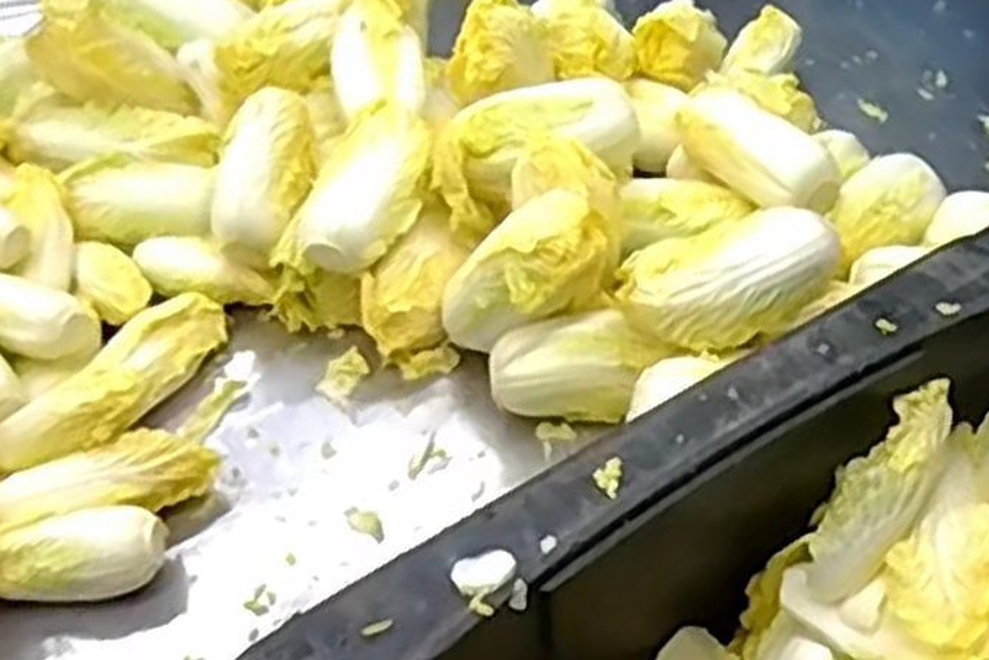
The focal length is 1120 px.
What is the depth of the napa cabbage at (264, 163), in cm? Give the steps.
Edge pixels: (290, 90), (244, 256)
Physical size: about 12.6 cm
Apparent size = sqrt((290 - 244)^2 + (256 - 90)^2) = 172 px
Distance from the camera = focal length * physical size / apparent size = 1120 * 12.6 / 172 = 82.0 cm
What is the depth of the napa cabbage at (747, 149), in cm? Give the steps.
Edge pixels: (680, 104), (833, 202)
Physical size: about 13.6 cm
Apparent size = sqrt((833 - 680)^2 + (202 - 104)^2) = 182 px
Distance from the camera = focal length * physical size / apparent size = 1120 * 13.6 / 182 = 83.7 cm
